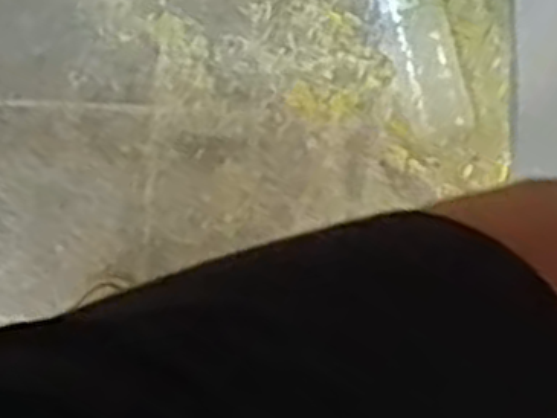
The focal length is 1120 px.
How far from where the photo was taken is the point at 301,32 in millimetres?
1578

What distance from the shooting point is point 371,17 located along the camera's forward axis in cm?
155.4

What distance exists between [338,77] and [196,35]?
0.207 m

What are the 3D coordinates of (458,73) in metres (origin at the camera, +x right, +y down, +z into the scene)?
(0.249, -0.187, 1.539)

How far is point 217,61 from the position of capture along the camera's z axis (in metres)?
1.552

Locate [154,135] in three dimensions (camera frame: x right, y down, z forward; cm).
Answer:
(-17.0, -10.2, 153.4)

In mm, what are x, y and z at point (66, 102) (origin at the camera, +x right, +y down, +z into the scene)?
(-285, -142, 1490)

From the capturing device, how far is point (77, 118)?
1.497 meters

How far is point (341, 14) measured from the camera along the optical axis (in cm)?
158.3

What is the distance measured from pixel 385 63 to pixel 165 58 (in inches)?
11.99

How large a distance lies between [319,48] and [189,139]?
0.741ft

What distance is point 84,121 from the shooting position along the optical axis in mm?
1499

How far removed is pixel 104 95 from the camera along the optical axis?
4.962 ft

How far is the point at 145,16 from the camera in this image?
1560mm

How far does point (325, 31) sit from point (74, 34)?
0.356 m

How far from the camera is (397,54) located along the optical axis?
153.2 cm

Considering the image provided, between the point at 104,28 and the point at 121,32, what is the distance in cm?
2.6
